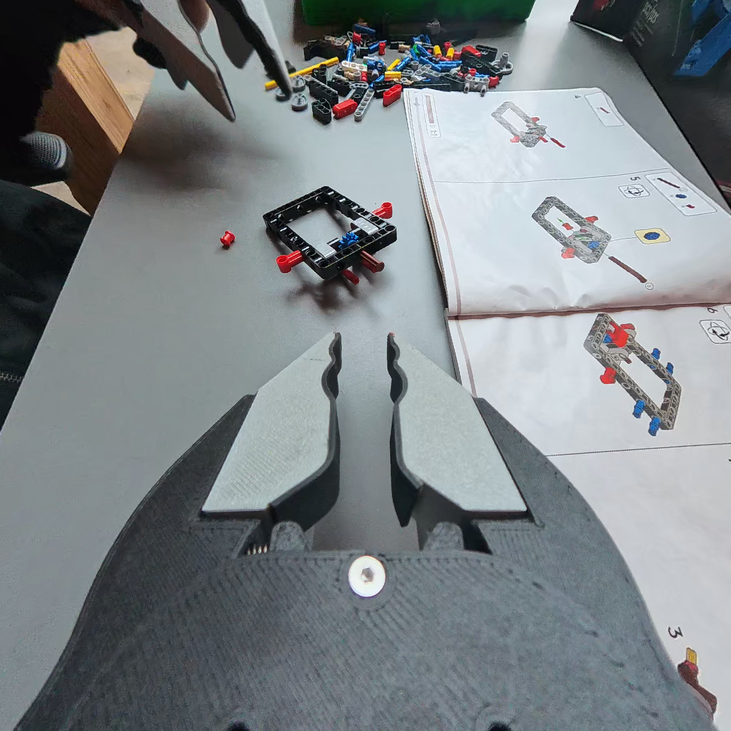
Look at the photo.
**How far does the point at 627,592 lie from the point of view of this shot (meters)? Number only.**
0.05

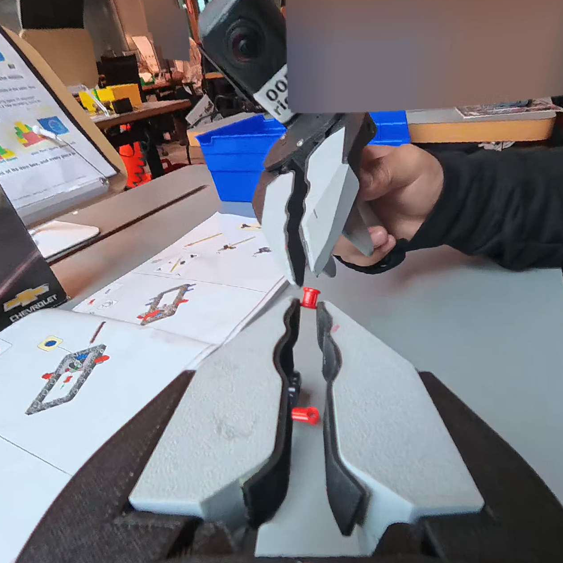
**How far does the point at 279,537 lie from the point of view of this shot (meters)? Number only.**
0.16

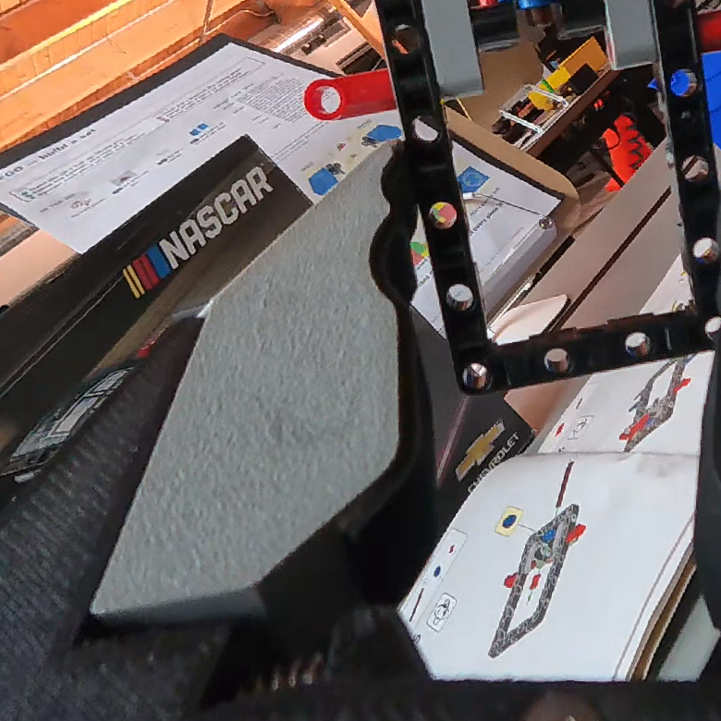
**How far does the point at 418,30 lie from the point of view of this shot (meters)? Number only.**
0.12

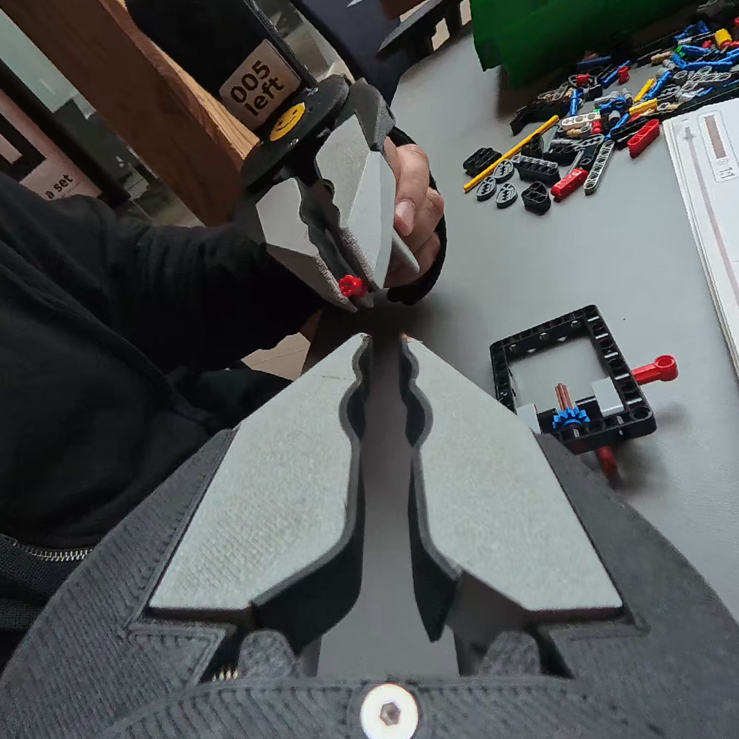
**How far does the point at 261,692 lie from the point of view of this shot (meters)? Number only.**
0.05

